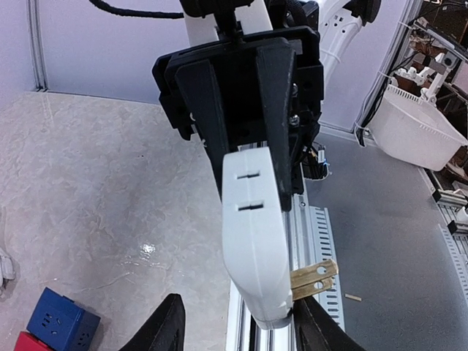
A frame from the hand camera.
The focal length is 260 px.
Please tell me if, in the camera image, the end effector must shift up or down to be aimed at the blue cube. down
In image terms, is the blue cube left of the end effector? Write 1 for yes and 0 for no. 1
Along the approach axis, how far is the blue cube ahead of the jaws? 0.044 metres
